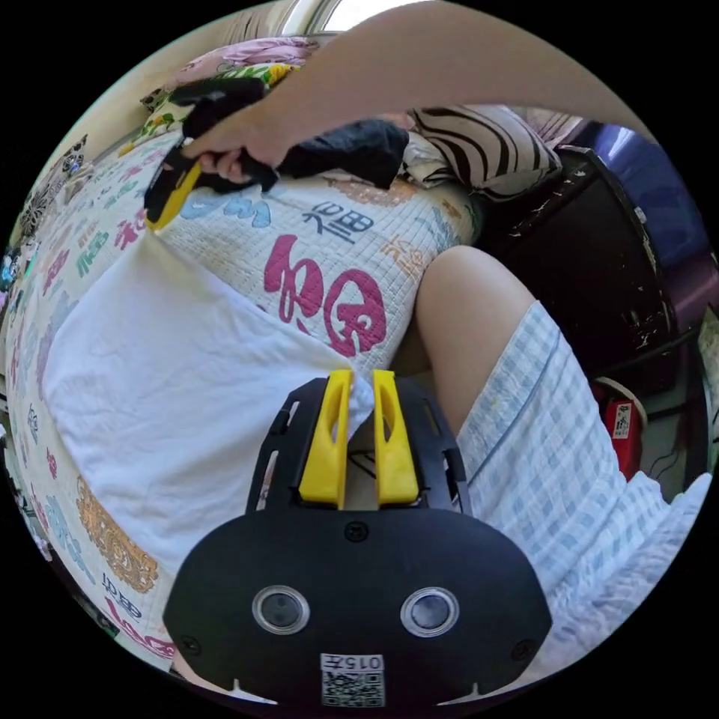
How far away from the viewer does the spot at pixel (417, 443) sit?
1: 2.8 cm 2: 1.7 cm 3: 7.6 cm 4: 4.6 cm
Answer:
3
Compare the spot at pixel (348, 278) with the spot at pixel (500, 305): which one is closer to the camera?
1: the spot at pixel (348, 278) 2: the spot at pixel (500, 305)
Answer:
2
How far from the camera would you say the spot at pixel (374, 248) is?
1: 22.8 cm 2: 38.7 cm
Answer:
1
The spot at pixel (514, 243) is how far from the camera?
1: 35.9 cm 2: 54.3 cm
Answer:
1
